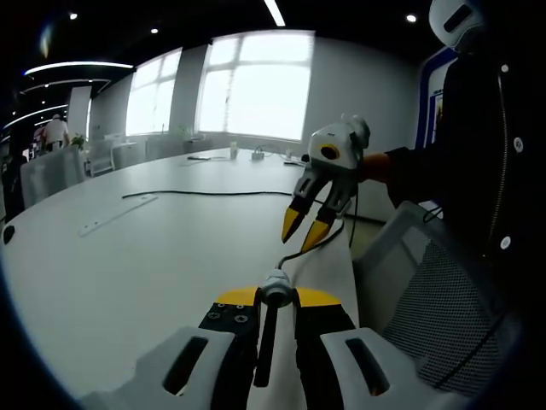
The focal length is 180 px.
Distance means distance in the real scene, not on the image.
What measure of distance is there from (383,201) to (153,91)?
471.2cm

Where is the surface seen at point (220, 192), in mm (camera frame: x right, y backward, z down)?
(-192, -605, -48)

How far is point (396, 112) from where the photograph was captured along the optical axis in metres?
1.703

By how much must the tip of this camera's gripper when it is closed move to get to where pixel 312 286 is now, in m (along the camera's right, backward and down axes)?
(0.055, -0.149, 0.069)

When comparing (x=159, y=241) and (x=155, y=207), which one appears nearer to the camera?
(x=159, y=241)

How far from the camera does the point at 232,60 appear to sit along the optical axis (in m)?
2.073

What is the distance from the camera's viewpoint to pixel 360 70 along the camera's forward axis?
1652mm

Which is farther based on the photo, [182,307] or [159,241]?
[159,241]

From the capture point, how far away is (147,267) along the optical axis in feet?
0.767

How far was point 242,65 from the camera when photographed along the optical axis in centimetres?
207.1

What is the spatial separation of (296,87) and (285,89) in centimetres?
15.4

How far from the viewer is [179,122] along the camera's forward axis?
103.56 inches

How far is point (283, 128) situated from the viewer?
228.3cm

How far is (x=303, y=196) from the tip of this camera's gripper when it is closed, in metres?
0.169

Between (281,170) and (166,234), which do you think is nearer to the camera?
(166,234)

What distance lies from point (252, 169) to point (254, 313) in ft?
3.267

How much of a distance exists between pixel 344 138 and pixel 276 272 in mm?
178

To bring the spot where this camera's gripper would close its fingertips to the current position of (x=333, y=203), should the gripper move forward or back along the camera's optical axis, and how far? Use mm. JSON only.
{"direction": "forward", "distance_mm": 129}

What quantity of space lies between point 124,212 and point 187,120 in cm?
288.4

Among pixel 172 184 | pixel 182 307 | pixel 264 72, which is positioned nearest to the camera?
pixel 182 307

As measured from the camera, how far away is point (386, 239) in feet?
0.934

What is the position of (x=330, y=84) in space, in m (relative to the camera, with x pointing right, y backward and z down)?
(0.700, -1.849, -1.565)

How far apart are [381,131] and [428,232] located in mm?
2240

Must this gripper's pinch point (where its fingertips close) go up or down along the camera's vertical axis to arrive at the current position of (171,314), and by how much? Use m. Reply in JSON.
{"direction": "down", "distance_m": 0.081}

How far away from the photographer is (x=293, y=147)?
2.292 meters

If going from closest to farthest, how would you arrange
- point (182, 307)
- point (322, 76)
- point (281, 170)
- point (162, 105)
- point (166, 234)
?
1. point (182, 307)
2. point (166, 234)
3. point (281, 170)
4. point (322, 76)
5. point (162, 105)

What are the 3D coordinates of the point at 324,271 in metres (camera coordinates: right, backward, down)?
(0.087, -0.302, 0.116)
